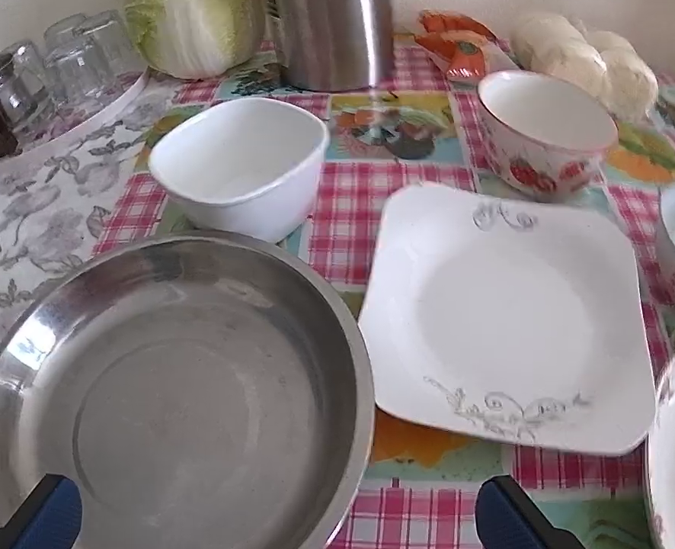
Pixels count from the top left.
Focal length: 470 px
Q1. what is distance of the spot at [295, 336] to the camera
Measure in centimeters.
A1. ~26.9 centimeters

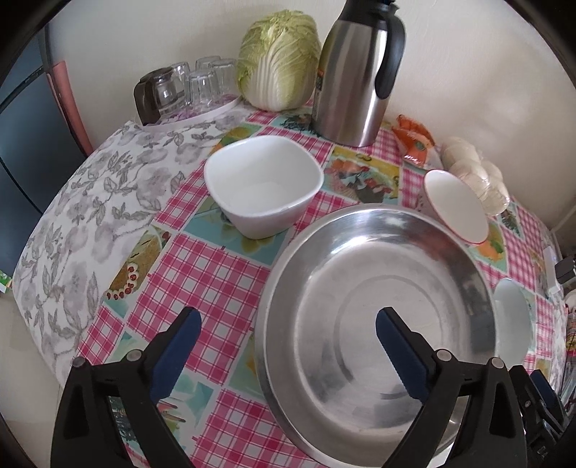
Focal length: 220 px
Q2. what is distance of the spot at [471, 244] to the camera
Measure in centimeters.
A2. ~18.4 centimeters

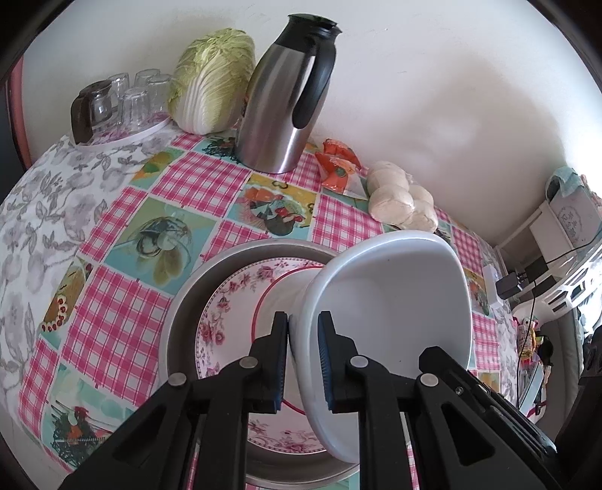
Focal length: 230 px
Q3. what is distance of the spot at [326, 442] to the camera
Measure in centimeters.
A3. ~7.3 centimeters

